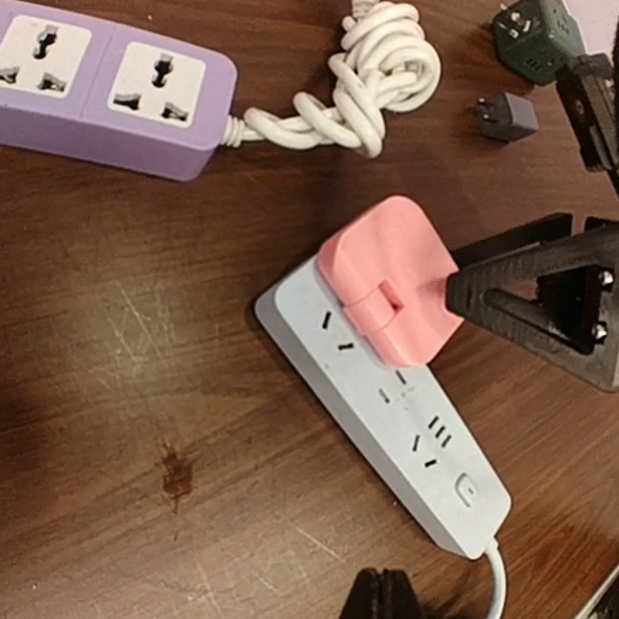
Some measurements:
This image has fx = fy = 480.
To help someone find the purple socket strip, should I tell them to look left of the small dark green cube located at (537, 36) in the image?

yes

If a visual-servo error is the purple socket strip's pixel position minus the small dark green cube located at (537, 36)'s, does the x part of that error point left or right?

left

